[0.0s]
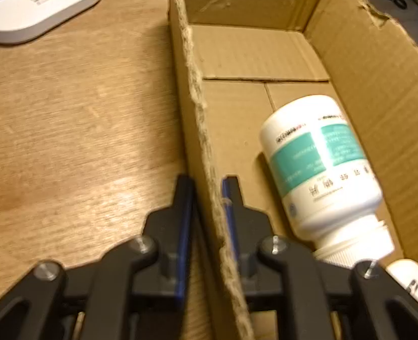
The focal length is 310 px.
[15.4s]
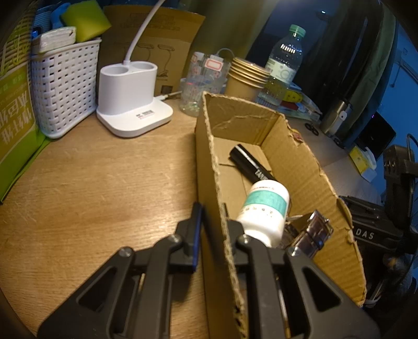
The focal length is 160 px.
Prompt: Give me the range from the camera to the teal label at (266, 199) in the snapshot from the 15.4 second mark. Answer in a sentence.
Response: From the lens, the teal label at (266, 199) in the snapshot from the 15.4 second mark is about 12.2cm away.

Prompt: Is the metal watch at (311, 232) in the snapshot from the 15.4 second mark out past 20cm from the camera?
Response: No.

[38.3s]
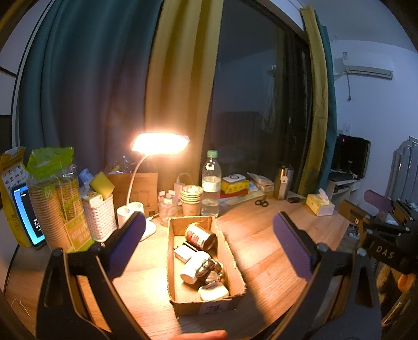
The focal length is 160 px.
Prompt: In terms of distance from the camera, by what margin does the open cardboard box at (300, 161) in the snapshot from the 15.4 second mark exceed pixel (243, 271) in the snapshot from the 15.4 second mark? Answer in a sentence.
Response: The depth of the open cardboard box at (300, 161) in the snapshot from the 15.4 second mark exceeds that of pixel (243, 271) in the snapshot from the 15.4 second mark by 10.4cm.

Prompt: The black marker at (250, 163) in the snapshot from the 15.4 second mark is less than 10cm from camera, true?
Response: No.

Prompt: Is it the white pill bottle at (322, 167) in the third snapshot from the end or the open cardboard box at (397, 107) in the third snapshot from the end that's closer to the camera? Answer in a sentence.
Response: Between the open cardboard box at (397, 107) in the third snapshot from the end and the white pill bottle at (322, 167) in the third snapshot from the end, the nearer to the camera turns out to be the white pill bottle.

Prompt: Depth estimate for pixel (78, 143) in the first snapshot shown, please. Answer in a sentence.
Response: Looking through the camera, pixel (78, 143) in the first snapshot shown is about 13.7cm away.

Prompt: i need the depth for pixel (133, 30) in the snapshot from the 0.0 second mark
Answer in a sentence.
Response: The range from the camera to pixel (133, 30) in the snapshot from the 0.0 second mark is 18.5cm.

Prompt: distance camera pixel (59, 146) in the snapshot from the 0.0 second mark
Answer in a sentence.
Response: From where the picture was taken, pixel (59, 146) in the snapshot from the 0.0 second mark is about 13.4cm away.

